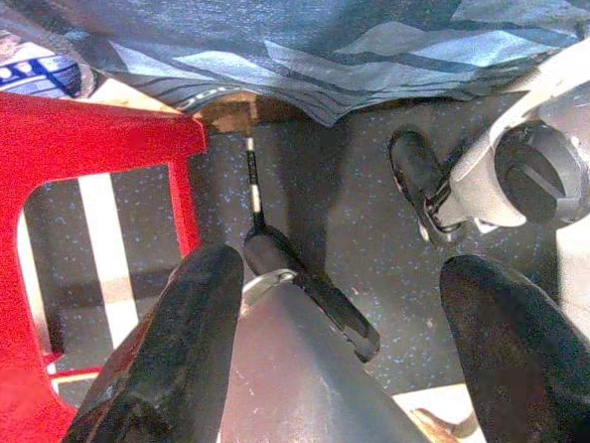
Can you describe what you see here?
I see a dark speckled floor with a red plastic piece of furniture on the left, blue patterned cloth across the top, and black and grey mechanical parts, with two dark gripper fingers at the bottom.

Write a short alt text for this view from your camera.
A gripper's view down to a speckled floor beside red plastic furniture and blue patterned cloth.

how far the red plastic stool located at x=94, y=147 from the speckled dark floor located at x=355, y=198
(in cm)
42.0

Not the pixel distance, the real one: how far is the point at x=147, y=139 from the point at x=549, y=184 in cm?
37.3

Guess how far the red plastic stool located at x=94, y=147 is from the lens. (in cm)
33.2

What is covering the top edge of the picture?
Blue patterned fabric

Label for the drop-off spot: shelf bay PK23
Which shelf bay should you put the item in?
Bay PK23

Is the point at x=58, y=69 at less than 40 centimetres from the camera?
no

